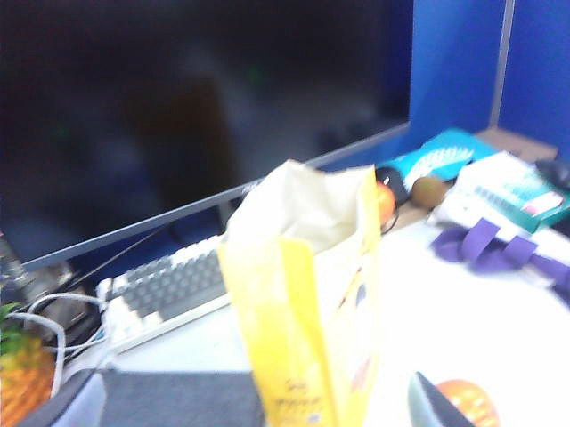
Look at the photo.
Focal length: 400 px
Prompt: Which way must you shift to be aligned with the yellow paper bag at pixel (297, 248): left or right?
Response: right

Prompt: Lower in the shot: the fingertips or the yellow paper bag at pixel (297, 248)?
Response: the fingertips

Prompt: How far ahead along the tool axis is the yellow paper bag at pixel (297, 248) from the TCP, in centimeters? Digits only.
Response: 18.3

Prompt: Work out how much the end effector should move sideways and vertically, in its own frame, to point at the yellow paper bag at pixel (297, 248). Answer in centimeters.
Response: right by 1.1, down by 8.7

